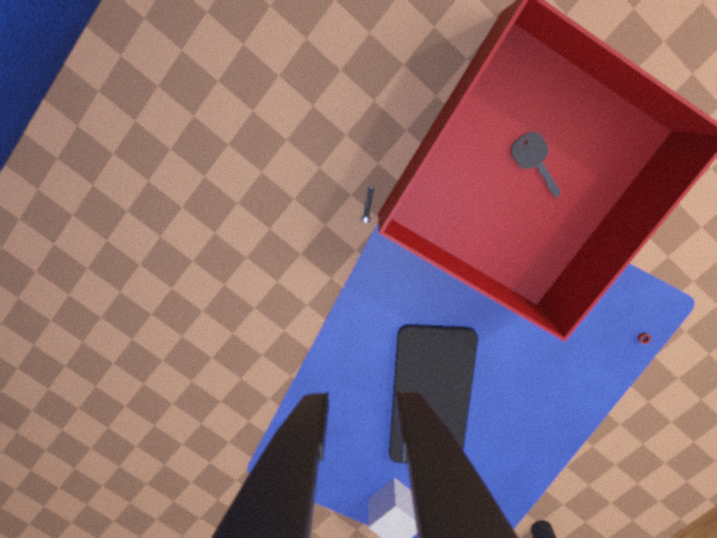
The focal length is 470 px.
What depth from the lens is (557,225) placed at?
409 millimetres

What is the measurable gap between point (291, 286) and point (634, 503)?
1.421 feet

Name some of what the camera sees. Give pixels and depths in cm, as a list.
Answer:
- key (533, 157): 38.8 cm
- bin (592, 158): 39.0 cm
- nut (645, 340): 44.2 cm
- phone (435, 374): 45.4 cm
- block (392, 511): 46.9 cm
- bolt (368, 205): 40.7 cm

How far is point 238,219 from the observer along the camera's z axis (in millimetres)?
421

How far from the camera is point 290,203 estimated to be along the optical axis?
0.415 meters

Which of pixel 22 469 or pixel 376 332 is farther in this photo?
pixel 22 469

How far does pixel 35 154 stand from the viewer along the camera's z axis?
40.8 centimetres

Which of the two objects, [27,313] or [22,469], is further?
[22,469]

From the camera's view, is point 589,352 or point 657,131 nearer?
point 657,131

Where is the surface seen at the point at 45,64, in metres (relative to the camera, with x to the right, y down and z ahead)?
(-0.327, -0.213, 0.495)

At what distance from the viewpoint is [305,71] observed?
38.0cm

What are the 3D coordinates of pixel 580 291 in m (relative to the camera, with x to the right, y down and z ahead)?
(0.179, 0.018, 0.381)

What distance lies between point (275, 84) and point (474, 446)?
1.297ft

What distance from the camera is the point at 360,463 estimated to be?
50.0cm

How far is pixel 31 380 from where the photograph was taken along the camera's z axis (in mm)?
482

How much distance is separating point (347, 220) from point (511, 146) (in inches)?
5.89

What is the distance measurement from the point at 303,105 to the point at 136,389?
32.6 cm

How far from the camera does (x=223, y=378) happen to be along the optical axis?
0.474 meters
